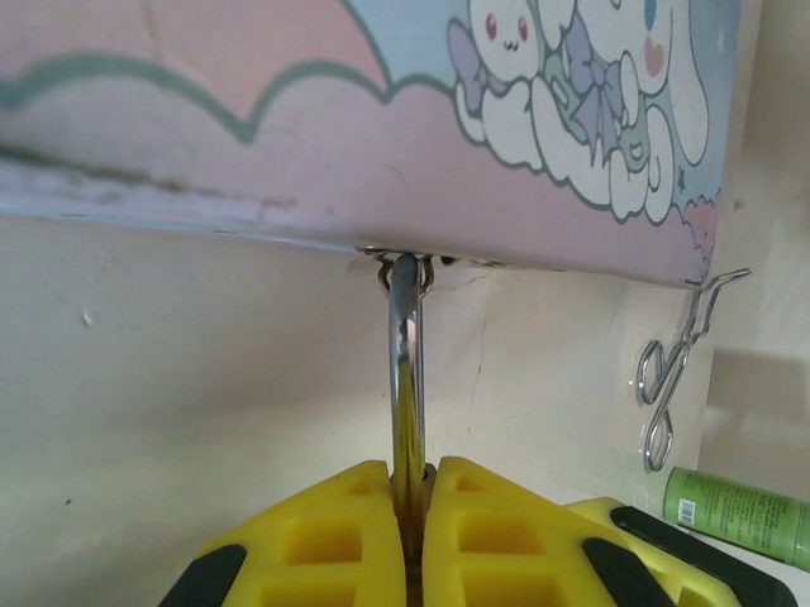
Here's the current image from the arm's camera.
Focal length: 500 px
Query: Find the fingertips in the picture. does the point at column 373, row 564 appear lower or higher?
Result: The point at column 373, row 564 is lower in the picture.
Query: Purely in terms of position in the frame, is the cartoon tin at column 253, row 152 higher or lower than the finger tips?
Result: In the frame, the cartoon tin at column 253, row 152 appears higher than the finger tips.
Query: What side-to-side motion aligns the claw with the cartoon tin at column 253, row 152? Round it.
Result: My estimate is 2 centimeters to the left.
